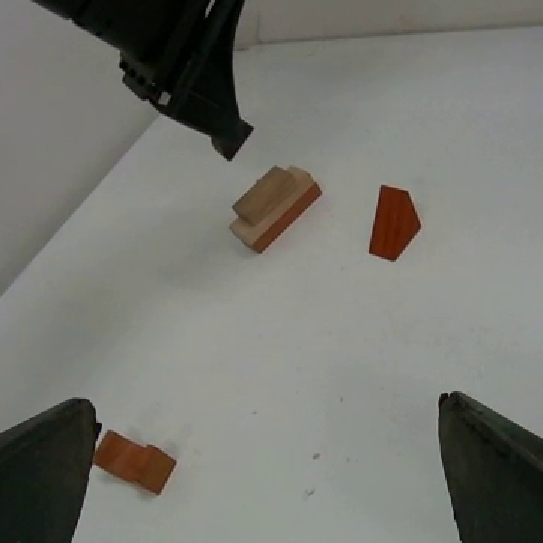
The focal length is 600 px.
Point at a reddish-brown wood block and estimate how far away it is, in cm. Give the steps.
Position in the image: (394, 221)
Opposite edges: (390, 259), (403, 189)
Apparent size = sqrt((403 - 390)**2 + (259 - 189)**2) = 71 px
True size ~ 5.7 cm
Distance = focal length * true size / apparent size = 600 * 5.7 / 71 = 48.2 cm
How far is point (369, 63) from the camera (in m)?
0.686
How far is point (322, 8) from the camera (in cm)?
72.8
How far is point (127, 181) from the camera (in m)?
0.782
